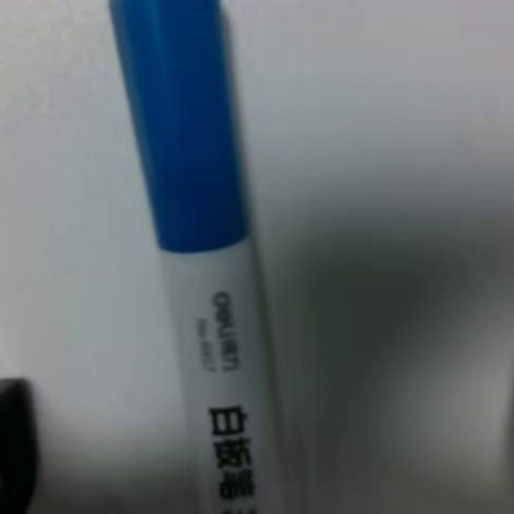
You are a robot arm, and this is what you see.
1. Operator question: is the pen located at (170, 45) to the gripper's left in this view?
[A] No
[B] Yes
[B]
